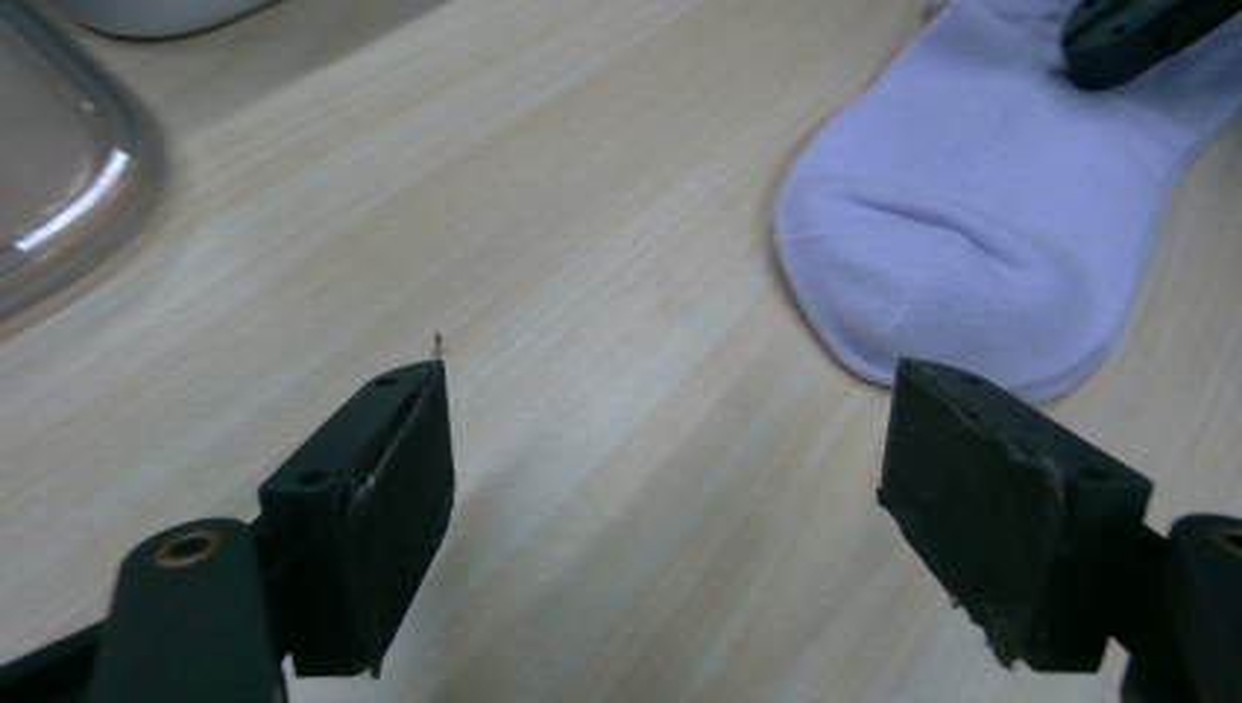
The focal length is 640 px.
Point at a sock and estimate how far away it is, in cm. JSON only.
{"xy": [976, 186], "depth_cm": 16.8}
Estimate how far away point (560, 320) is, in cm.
14.1
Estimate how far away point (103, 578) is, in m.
0.105
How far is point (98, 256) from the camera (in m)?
0.134
